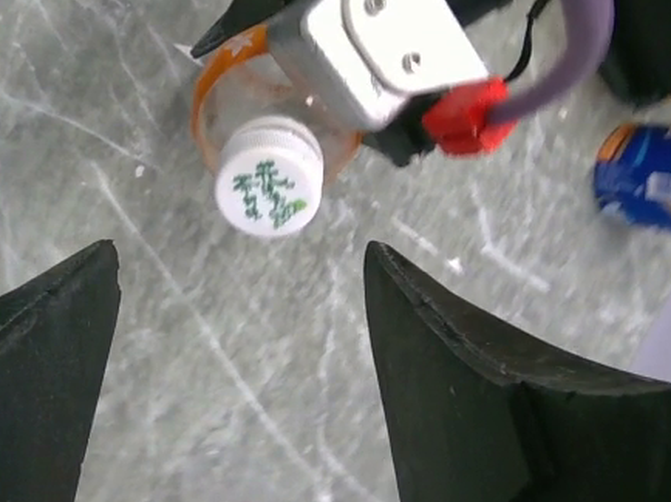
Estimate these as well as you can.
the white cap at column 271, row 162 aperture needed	2.8 cm
